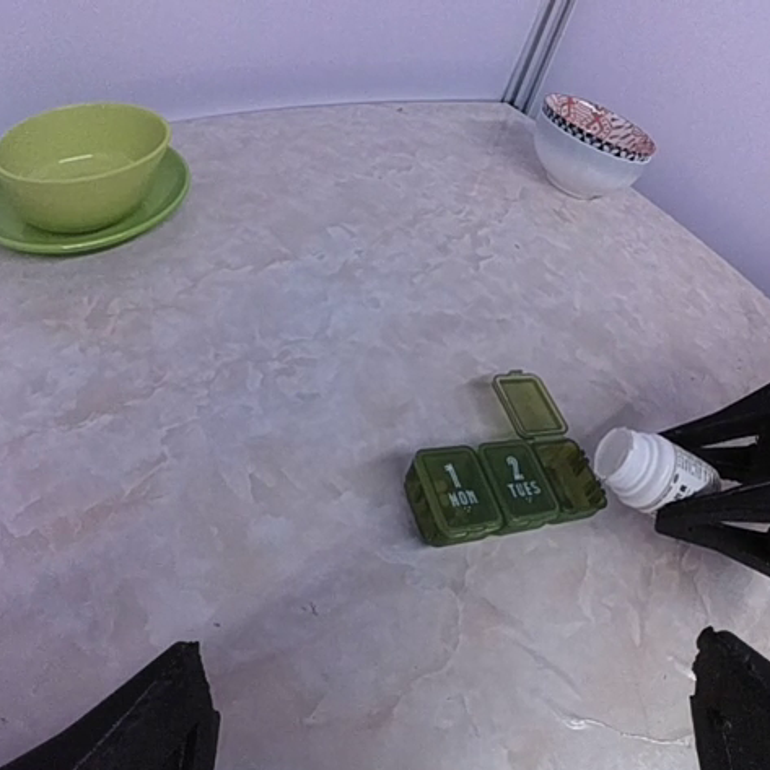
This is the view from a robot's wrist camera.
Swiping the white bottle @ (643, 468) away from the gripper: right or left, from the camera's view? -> Right.
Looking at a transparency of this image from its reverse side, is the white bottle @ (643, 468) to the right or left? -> Left.
